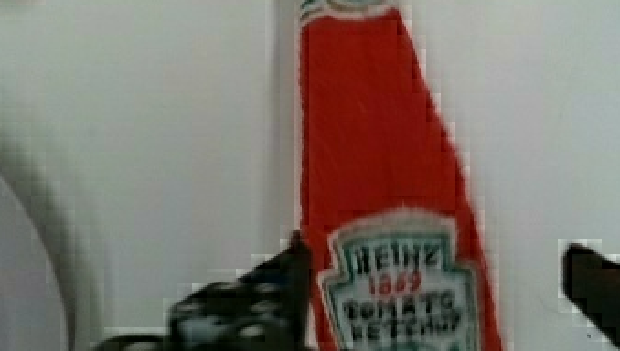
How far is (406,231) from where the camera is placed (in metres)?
0.174

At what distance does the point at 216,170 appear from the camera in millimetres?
205

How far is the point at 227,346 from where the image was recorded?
0.103 metres

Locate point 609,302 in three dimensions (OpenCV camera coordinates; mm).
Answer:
(76, 32, 143)

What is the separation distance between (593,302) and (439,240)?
0.045 m

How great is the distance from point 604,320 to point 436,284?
46mm

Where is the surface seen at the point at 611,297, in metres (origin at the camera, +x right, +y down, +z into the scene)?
(0.076, 0.031, 0.142)

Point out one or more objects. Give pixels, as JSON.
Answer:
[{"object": "red bottle", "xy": [368, 147]}]

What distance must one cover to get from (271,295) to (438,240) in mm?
63

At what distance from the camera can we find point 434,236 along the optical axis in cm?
17.4

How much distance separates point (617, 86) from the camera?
19.7cm

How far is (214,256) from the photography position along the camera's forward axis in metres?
0.206

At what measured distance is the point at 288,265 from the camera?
0.150 metres

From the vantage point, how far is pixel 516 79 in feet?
0.656
